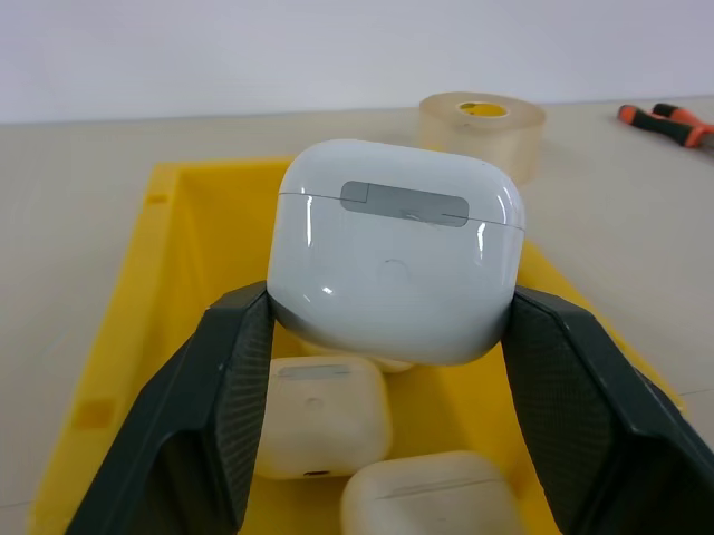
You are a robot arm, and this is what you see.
Could you tell me how far apart the spot at pixel (368,254) and the spot at pixel (584,313) really are?
A) 2.7 cm
B) 4.1 cm
B)
What distance is the spot at pixel (584,313) from the camera at?
A) 7.6 cm
B) 11.5 cm
A)
Tell me: the spot at pixel (368,254) or the spot at pixel (416,489), which is nearer the camera?
A) the spot at pixel (416,489)
B) the spot at pixel (368,254)
B)
How far is the spot at pixel (510,183) from the spot at pixel (365,373)?
A) 46.7 cm
B) 98.9 cm
C) 10.4 cm
D) 22.1 cm
C)
Could you estimate how far the spot at pixel (446,260) is from the camera?
A) 8.9 cm
B) 4.5 cm
C) 2.3 cm
D) 17.4 cm
A)
Guess how far the spot at pixel (365,373) is from the lens.
A) 36.4 cm
B) 17.3 cm
B)
Tell me the distance from the camera to the spot at pixel (510,183).
A) 4.5 cm
B) 2.2 cm
C) 9.3 cm
D) 19.1 cm
C)
